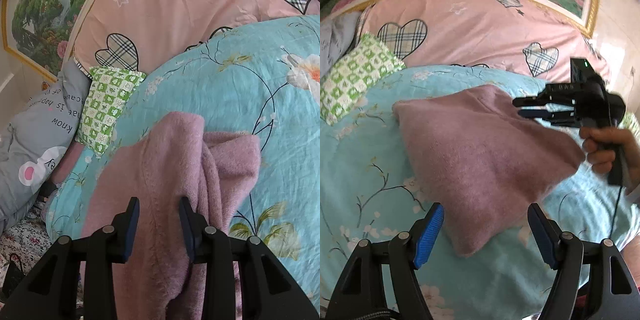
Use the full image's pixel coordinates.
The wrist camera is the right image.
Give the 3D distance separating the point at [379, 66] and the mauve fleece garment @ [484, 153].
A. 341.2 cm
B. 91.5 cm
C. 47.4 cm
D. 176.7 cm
C.
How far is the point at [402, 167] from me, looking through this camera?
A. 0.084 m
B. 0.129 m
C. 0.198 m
C.
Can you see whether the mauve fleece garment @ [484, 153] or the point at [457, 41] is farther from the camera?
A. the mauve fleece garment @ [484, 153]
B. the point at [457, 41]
B.
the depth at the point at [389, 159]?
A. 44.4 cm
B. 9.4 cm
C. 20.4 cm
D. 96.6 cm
C.
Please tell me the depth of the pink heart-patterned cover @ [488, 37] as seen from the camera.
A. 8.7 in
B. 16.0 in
B.
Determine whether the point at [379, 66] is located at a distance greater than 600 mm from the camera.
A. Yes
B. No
B.
